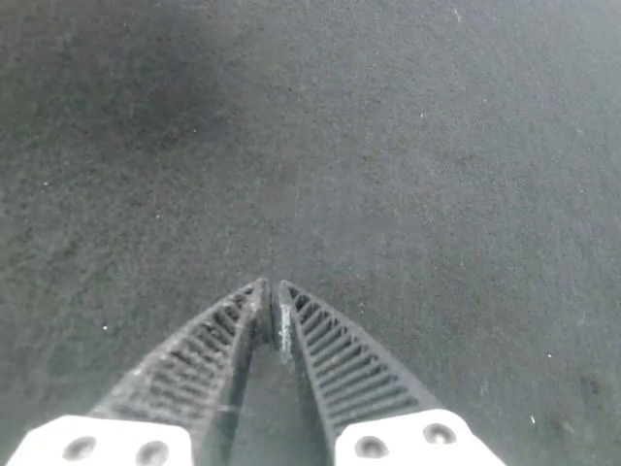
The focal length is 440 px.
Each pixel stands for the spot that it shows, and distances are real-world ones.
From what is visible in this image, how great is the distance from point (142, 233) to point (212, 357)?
85 millimetres

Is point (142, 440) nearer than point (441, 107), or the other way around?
point (142, 440)

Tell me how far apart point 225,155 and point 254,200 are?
0.024m

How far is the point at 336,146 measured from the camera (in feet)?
0.690

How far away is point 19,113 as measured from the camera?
0.575 feet

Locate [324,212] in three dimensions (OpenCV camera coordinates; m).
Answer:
(0.008, -0.007, 0.195)

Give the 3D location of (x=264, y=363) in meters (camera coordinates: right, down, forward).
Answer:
(-0.014, 0.046, 0.150)

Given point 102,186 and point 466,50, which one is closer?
point 102,186

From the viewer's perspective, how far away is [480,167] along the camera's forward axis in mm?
229

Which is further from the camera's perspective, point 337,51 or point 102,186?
point 337,51

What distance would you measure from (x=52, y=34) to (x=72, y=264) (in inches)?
4.19

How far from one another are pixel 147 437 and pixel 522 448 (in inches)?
6.38

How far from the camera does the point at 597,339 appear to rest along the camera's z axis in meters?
0.207

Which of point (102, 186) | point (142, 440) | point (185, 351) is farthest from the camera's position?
point (102, 186)

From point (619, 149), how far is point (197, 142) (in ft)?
0.799

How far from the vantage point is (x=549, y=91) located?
26.5 cm

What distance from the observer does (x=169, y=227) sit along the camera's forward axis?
0.174 meters

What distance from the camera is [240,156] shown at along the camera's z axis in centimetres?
19.4

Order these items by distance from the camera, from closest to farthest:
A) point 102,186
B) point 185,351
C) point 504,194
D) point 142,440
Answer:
point 142,440
point 185,351
point 102,186
point 504,194

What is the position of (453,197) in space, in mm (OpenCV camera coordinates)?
(73, -15, 216)

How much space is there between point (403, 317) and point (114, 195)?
12.7cm

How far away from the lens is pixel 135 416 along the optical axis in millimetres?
84

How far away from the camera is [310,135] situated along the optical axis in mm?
208
